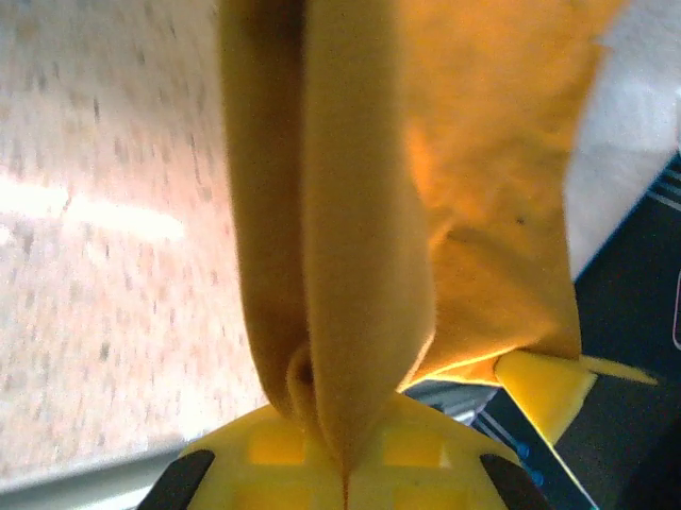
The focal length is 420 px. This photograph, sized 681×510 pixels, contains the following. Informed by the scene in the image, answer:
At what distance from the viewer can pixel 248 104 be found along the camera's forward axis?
11.5 centimetres

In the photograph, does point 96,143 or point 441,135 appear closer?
point 96,143

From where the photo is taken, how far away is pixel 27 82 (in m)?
0.10

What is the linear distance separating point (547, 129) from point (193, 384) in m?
0.23

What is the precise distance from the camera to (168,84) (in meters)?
0.12

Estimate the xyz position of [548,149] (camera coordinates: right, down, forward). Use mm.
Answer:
(117, -59, 231)

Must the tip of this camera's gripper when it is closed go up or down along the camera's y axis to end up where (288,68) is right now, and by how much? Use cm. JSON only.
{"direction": "up", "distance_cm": 8.5}

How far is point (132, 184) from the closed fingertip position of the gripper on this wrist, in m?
0.09

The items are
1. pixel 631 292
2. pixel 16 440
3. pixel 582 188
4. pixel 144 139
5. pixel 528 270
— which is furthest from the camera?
pixel 631 292

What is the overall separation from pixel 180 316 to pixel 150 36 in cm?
10.5

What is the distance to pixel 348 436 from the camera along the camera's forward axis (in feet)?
0.22

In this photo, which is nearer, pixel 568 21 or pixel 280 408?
pixel 280 408

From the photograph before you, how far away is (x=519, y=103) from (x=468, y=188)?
5.2 cm

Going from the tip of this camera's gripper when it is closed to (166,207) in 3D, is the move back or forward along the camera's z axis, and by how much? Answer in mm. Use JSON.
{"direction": "forward", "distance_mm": 46}

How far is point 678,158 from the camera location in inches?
22.36

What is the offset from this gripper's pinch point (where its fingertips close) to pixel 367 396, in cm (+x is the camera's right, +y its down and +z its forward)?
(0.4, -0.6, -1.1)

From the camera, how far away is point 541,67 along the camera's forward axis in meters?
0.21

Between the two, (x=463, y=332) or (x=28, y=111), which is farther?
(x=463, y=332)

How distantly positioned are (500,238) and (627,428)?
0.10 m

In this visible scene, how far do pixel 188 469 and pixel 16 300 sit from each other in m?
0.10

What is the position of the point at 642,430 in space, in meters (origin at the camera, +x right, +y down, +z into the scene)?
(0.119, 0.070, 0.161)

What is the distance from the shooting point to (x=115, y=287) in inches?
5.67

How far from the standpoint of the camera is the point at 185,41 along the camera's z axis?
114 mm

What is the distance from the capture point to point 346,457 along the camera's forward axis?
62 mm

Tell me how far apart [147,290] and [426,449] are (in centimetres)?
12.1

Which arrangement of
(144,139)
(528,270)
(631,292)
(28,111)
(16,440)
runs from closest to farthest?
(28,111), (144,139), (16,440), (528,270), (631,292)

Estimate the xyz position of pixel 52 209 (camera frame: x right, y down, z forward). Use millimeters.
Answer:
(-82, -13, 117)
